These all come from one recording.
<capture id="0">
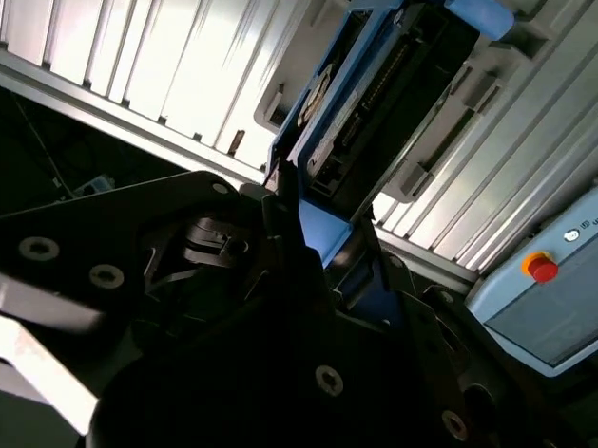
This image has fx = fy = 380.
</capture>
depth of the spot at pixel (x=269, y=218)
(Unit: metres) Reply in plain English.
It's about 0.105 metres away.
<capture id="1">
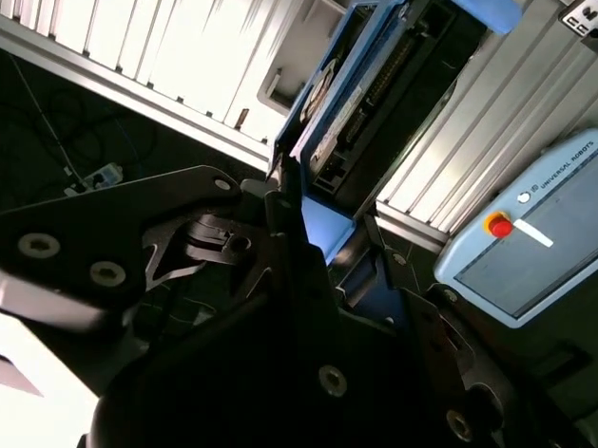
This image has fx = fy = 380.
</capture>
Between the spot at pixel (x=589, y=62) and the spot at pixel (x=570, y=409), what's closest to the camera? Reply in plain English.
The spot at pixel (x=589, y=62) is closest.
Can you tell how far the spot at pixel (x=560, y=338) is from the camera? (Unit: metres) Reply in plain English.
Its depth is about 1.893 metres.
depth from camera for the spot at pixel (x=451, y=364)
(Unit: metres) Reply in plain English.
About 0.084 metres from the camera.
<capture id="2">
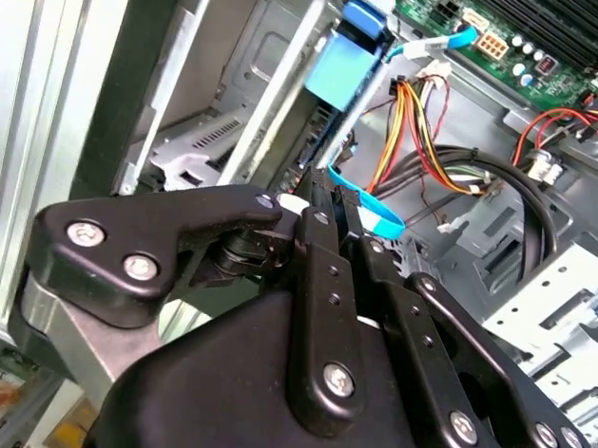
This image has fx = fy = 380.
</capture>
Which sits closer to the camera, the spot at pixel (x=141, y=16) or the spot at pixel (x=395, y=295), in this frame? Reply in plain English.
It looks like the spot at pixel (x=395, y=295) is nearer.
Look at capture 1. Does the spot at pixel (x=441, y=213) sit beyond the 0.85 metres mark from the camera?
No.
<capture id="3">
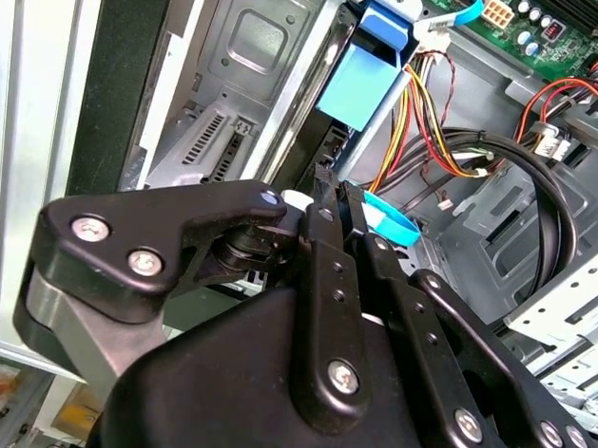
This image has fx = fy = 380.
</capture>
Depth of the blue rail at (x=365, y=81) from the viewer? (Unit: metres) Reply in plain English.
Depth: 0.138 metres.
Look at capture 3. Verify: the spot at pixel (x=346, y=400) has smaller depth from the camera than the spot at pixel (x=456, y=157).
Yes.
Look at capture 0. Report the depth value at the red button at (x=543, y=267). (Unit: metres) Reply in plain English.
The camera is 0.437 metres from the red button at (x=543, y=267).
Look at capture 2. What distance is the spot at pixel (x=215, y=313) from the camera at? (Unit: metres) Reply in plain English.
0.210 metres or so.
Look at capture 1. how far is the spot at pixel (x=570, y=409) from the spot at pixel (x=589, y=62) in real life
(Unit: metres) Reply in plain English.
Around 2.455 metres.
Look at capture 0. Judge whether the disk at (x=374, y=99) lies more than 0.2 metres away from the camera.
No.
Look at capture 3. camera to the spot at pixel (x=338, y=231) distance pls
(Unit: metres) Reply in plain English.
The camera is 0.116 metres from the spot at pixel (x=338, y=231).
